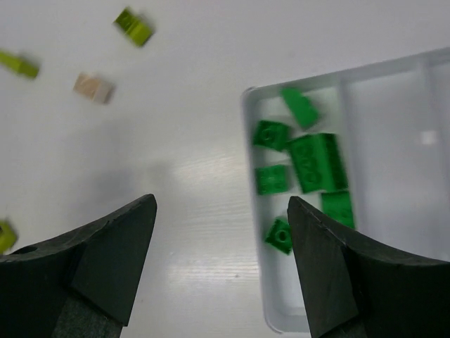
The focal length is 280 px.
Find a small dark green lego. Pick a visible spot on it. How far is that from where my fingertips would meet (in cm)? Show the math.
Where the fingertips would meet: at (220, 201), depth: about 14.9 cm
Small dark green lego: at (271, 177), depth: about 30.9 cm
Ahead = object depth - fingertip depth = 30.9 - 14.9 = 16.0 cm
Right of the fingertips: about 5.0 cm
Down from the fingertips: about -0.7 cm
Distance = sqrt(ahead^2 + right^2 + down^2) = sqrt(16.0^2 + 5.0^2 + (-0.7)^2) = 16.8 cm
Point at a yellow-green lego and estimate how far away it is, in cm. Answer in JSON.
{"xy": [8, 237], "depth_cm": 45.5}
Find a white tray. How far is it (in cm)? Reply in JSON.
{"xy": [388, 108], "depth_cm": 29.8}
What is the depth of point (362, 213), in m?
0.299
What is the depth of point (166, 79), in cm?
38.9
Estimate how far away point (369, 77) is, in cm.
30.3
